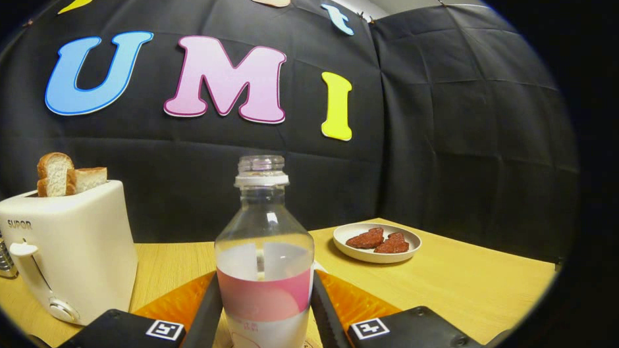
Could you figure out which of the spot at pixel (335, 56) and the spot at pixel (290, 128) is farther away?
The spot at pixel (335, 56) is the more distant one.
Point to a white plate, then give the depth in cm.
(376, 243), 44.0 cm
